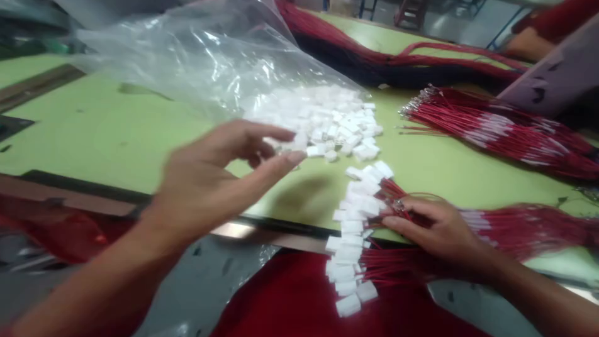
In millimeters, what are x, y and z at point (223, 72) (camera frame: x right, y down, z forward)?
(-110, -195, 336)

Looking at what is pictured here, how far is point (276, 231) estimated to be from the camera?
1.132 feet

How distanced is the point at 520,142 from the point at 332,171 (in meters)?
0.371

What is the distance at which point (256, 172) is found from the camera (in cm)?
17.8

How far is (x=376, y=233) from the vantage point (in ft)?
0.959

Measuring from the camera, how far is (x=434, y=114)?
1.193 feet

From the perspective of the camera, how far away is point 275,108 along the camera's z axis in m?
0.393

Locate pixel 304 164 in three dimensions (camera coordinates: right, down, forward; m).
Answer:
(0.012, -0.009, 0.382)

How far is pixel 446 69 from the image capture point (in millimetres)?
448

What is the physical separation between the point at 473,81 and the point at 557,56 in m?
0.249

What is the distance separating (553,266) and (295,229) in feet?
1.360

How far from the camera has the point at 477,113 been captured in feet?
1.110

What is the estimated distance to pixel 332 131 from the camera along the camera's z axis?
1.185 ft

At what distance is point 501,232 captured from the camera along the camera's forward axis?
0.243m

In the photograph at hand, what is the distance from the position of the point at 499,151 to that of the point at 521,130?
8.3 cm

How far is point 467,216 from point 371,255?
15.8 centimetres

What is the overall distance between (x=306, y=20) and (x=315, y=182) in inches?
29.14

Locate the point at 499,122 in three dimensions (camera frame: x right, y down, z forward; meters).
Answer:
(0.393, -0.118, 0.291)
